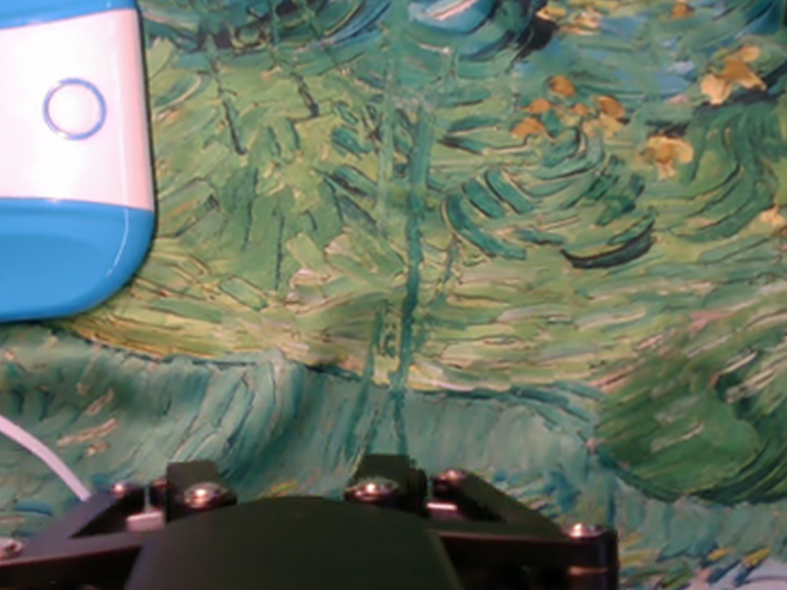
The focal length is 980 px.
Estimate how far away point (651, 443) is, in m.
0.453
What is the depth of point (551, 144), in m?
0.456
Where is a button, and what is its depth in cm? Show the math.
Location: (74, 109)
Endpoints: (46, 109), (105, 109)
Size in pixels = 105 - 46 = 59 px
Physical size: about 2.4 cm
Depth = focal length * physical size / size in pixels = 980 * 2.4 / 59 = 39.9 cm
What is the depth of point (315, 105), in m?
0.452
